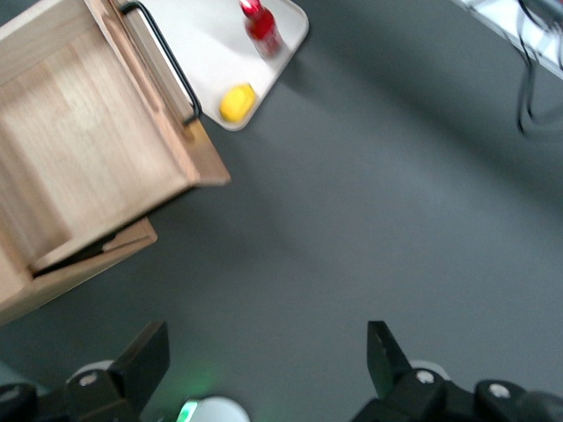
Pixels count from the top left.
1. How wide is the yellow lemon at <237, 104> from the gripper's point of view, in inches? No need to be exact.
2
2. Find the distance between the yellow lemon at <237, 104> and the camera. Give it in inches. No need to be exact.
26
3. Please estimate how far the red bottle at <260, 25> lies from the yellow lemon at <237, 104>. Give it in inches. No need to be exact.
6
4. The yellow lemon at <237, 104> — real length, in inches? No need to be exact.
3
